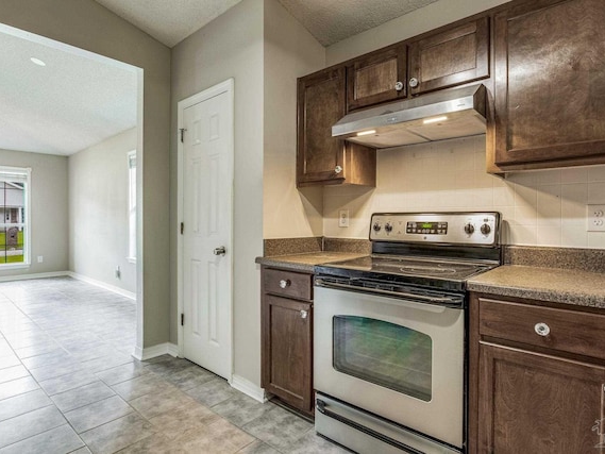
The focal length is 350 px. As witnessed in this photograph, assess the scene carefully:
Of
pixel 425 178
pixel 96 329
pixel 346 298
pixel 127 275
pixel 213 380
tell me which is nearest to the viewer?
pixel 346 298

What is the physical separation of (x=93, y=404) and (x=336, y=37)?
305 centimetres

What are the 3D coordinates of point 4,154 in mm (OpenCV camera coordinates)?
(-5537, -1347, 6614)

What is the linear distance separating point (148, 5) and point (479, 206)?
9.04ft

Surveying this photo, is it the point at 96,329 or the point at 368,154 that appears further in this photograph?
the point at 96,329

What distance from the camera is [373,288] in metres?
1.66

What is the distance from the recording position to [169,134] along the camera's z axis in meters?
3.18

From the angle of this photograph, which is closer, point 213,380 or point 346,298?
point 346,298

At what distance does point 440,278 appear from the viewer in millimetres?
1486

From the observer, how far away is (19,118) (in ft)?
16.8

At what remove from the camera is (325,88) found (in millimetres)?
2336

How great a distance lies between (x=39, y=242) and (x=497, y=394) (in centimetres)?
825

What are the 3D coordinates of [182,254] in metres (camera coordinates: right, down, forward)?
(-1.05, 0.24, 3.06)

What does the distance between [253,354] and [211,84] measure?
2051mm

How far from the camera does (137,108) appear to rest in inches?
122

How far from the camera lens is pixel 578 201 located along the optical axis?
5.55ft

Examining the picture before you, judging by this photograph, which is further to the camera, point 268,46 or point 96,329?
point 96,329

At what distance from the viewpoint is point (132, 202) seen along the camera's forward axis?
204 inches

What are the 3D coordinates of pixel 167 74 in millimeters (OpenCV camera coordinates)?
(-1211, -1366, 3152)

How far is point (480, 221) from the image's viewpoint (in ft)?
6.32

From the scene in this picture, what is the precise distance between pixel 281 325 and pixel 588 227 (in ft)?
5.66

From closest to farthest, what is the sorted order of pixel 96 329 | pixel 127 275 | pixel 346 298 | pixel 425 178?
pixel 346 298 < pixel 425 178 < pixel 96 329 < pixel 127 275

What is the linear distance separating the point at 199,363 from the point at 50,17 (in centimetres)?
275
